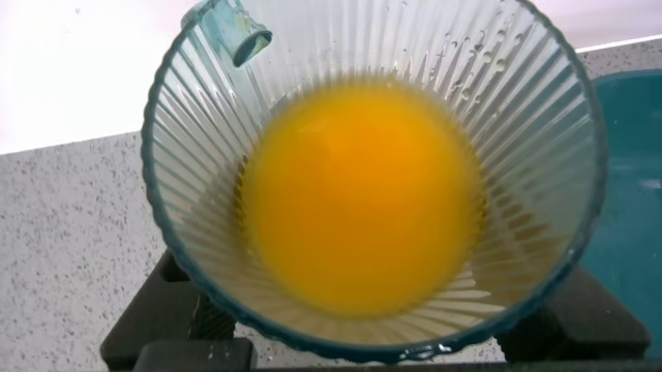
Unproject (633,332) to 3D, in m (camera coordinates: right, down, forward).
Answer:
(0.060, 0.028, 0.064)

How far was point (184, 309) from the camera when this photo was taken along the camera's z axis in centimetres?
7.2

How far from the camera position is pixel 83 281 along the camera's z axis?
0.286 m

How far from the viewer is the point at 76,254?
11.64 inches

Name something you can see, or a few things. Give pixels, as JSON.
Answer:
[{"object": "cup", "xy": [373, 177]}, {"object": "orange-yellow liquid", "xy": [361, 196]}]

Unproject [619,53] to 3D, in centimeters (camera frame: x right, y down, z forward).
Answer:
(27.9, -12.5, 31.3)

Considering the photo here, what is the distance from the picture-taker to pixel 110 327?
0.885 feet

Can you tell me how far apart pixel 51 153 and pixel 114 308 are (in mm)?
184

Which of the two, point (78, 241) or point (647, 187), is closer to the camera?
point (647, 187)

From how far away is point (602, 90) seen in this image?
0.220 meters

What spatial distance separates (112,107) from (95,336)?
0.205 m

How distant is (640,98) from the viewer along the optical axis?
22.8 centimetres

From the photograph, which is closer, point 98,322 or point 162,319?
point 162,319

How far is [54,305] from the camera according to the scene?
11.06 inches

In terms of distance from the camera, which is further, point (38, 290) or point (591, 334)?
point (38, 290)

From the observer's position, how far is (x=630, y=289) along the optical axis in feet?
0.793

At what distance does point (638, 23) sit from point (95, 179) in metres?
0.543

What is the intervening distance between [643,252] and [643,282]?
0.023 meters
